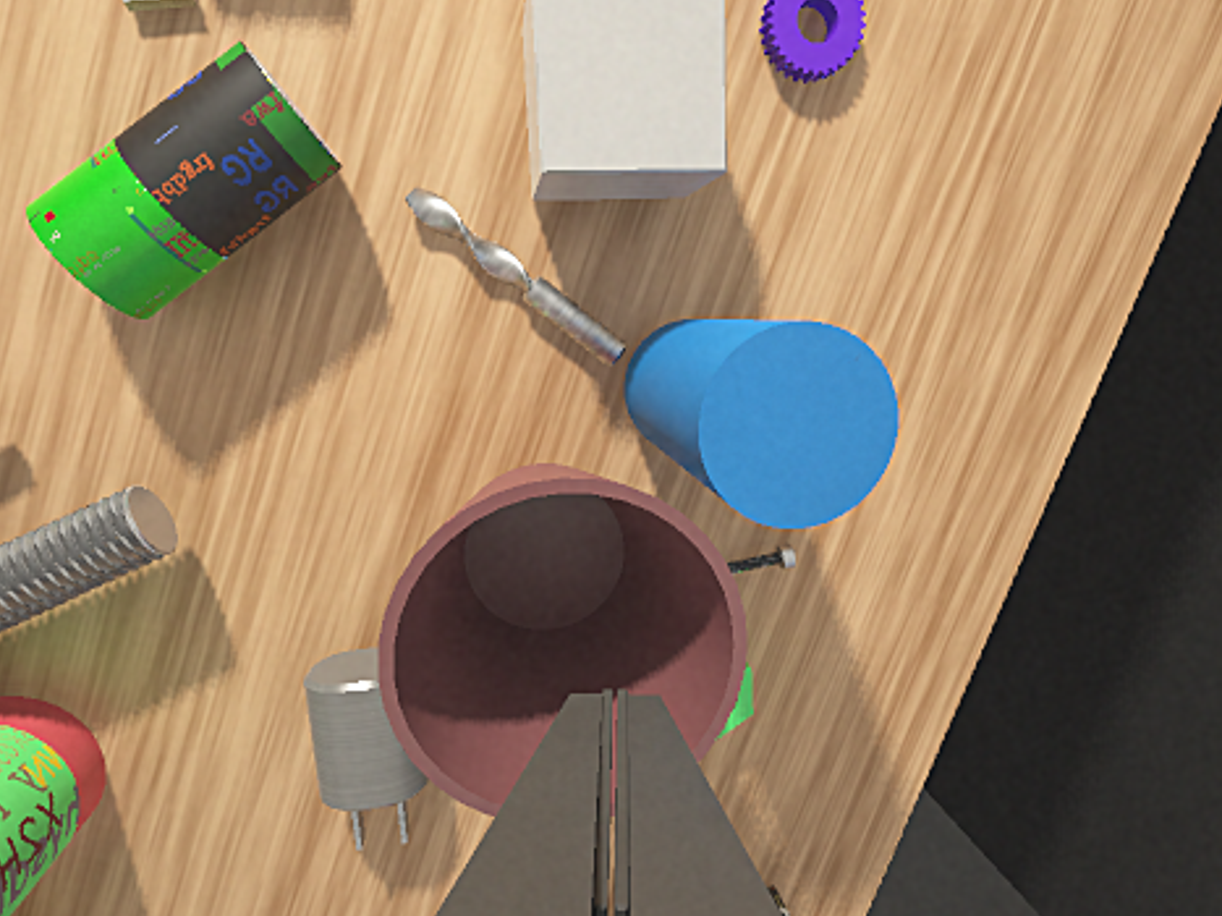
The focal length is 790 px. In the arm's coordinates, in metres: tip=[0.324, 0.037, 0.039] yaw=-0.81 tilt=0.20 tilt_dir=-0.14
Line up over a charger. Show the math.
Charger: at (357, 741)
Where the gripper would land: (558, 539)
Error right in the picture ≈ -0.055 m
Error up in the picture ≈ -0.049 m
Picture right, in the arm's axes = (cos(yaw), sin(yaw)) = (cos(-0.81), sin(-0.81)) = (0.689, -0.724)
Picture up, in the arm's axes = (-sin(yaw), cos(yaw)) = (0.724, 0.689)
Move = error right × picture right + error up × picture up = -0.055 × (0.689, -0.724) + (-0.049) × (0.724, 0.689) = (-0.073, 0.006) m
Target = tip + move = (0.324, 0.037) + (-0.073, 0.006) = (0.251, 0.043) m
Length of the move = √((-0.073)² + 0.006²) = 0.073 m
Lined up before moving (within 0.02 m)? 0.073 ≥ 0.02, so no
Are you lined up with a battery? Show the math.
Battery: at (184, 187)
Where the gripper would land: (558, 539)
Error right in the picture ≈ -0.084 m
Error up in the picture ≈ 0.090 m
Picture right, in the arm's axes = (cos(yaw), sin(yaw)) = (cos(-0.81), sin(-0.81)) = (0.689, -0.724)
Picture up, in the arm's axes = (-sin(yaw), cos(yaw)) = (0.724, 0.689)
Move = error right × picture right + error up × picture up = -0.084 × (0.689, -0.724) + 0.090 × (0.724, 0.689) = (0.007, 0.123) m
Target = tip + move = (0.324, 0.037) + (0.007, 0.123) = (0.331, 0.160) m
Length of the move = √(0.007² + 0.123²) = 0.123 m
Lined up (within 0.02 m)? 0.123 ≥ 0.02, so no
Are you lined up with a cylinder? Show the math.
Cylinder: at (768, 414)
Where the gripper would land: (558, 539)
Error right in the picture ≈ 0.033 m
Error up in the picture ≈ 0.046 m
Picture right, in the arm's axes = (cos(yaw), sin(yaw)) = (cos(-0.81), sin(-0.81)) = (0.689, -0.724)
Picture up, in the arm's axes = (-sin(yaw), cos(yaw)) = (0.724, 0.689)
Move = error right × picture right + error up × picture up = 0.033 × (0.689, -0.724) + 0.046 × (0.724, 0.689) = (0.056, 0.008) m
Target = tip + move = (0.324, 0.037) + (0.056, 0.008) = (0.380, 0.045) m
Length of the move = √(0.056² + 0.008²) = 0.057 m
Lined up (within 0.02 m)? 0.057 ≥ 0.02, so no
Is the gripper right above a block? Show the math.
Block: at (624, 79)
Where the gripper would land: (558, 539)
Error right in the picture ≈ 0.011 m
Error up in the picture ≈ 0.114 m
Picture right, in the arm's axes = (cos(yaw), sin(yaw)) = (cos(-0.81), sin(-0.81)) = (0.689, -0.724)
Picture up, in the arm's axes = (-sin(yaw), cos(yaw)) = (0.724, 0.689)
Move = error right × picture right + error up × picture up = 0.011 × (0.689, -0.724) + 0.114 × (0.724, 0.689) = (0.090, 0.071) m
Target = tip + move = (0.324, 0.037) + (0.090, 0.071) = (0.414, 0.108) m
Length of the move = √(0.090² + 0.071²) = 0.115 m
Lined up (within 0.02 m)? 0.115 ≥ 0.02, so no
